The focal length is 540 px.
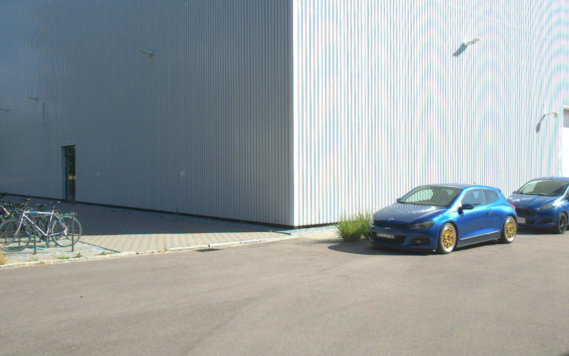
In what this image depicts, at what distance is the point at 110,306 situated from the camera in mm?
6386

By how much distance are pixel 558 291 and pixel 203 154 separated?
12.9 meters

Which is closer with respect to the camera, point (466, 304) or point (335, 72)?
point (466, 304)

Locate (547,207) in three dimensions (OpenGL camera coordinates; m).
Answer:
(7.18, -0.77, -14.63)

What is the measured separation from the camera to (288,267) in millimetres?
9371

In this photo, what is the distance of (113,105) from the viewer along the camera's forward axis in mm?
24522

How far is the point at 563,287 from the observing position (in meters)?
7.97

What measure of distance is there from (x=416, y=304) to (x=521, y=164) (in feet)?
58.9

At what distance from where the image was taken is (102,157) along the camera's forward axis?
25.8 meters

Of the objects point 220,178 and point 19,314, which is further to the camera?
point 220,178

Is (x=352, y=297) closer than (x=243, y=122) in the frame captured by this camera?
Yes

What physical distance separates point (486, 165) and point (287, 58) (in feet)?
33.8

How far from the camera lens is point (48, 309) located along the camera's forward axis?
20.8ft

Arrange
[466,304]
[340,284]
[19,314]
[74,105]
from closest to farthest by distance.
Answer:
1. [19,314]
2. [466,304]
3. [340,284]
4. [74,105]

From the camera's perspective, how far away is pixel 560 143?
24.6 metres

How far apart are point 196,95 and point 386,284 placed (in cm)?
1250

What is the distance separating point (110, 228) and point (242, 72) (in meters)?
6.09

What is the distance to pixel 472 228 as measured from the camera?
1165cm

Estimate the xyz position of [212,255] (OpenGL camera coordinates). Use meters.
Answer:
(-1.46, -1.49, -10.99)

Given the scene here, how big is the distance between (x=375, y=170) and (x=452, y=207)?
5.66 m

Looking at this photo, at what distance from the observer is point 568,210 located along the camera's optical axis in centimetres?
1480

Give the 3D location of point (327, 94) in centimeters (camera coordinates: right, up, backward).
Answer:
(125, 227, -1553)

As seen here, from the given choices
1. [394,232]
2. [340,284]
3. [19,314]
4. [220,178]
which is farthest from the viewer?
[220,178]
